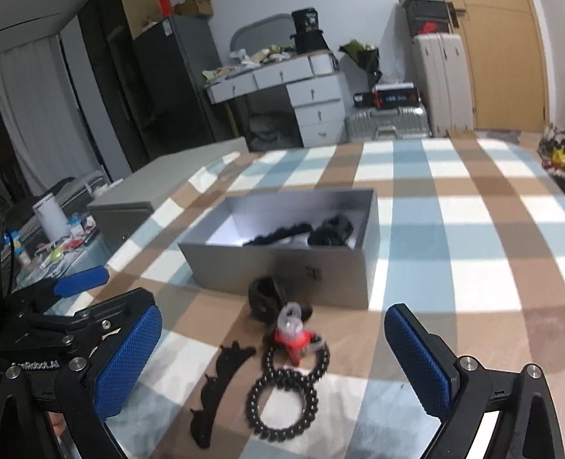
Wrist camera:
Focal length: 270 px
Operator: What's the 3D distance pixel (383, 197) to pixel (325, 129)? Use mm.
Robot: ~1488 millimeters
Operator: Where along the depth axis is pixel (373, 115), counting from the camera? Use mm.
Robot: ~1292 millimeters
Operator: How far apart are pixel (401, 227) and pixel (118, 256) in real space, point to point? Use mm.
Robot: ~431 millimeters
